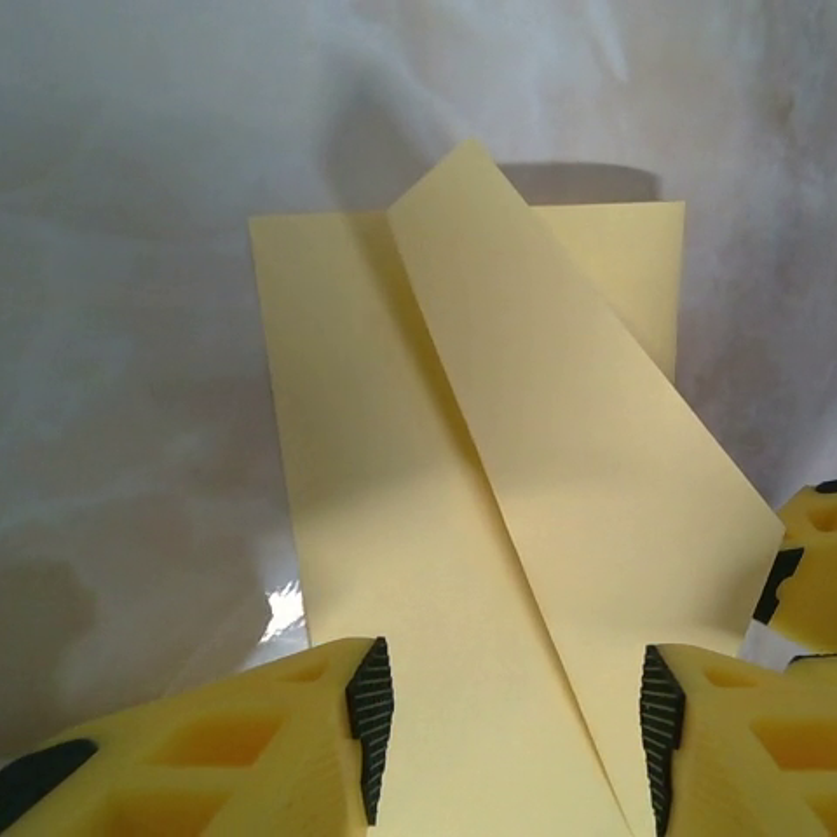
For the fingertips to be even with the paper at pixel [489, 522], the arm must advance 1.6 inches.
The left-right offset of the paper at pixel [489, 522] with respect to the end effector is 0.2 inches to the left.
